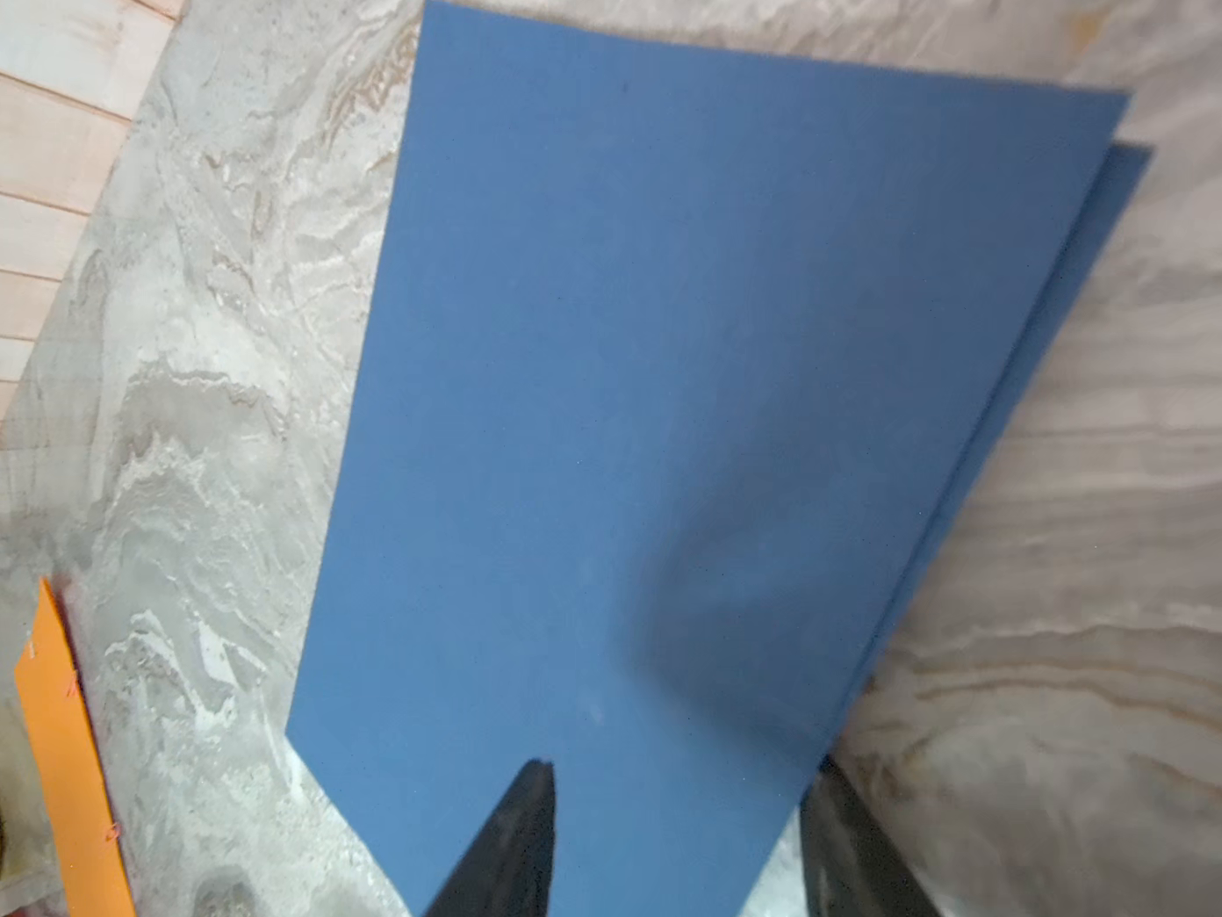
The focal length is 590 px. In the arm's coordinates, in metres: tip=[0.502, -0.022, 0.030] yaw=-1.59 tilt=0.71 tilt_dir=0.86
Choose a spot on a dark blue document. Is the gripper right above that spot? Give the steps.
Dark blue document: pixel (695, 395)
Spot straight below the gripper: (726, 758)
Gap right in the picture ≈ -0.006 m
Gap up in the picture ≈ 0.061 m
Picture right, in the arm's axes = (cos(yaw), sin(yaw)) = (cos(-1.59), sin(-1.59)) = (-0.019, -1.000)
Picture up, in the arm's axes = (-sin(yaw), cos(yaw)) = (1.000, -0.019)
Move = gap right × picture right + gap up × picture up = -0.006 × (-0.019, -1.000) + 0.061 × (1.000, -0.019) = (0.061, 0.005) m
Goal = tip + move = (0.502, -0.022) + (0.061, 0.005) = (0.563, -0.017) m
Length of the move = √(0.061² + 0.005²) = 0.061 m
Lined up (within 0.02 m)? 0.061 ≥ 0.02, so no
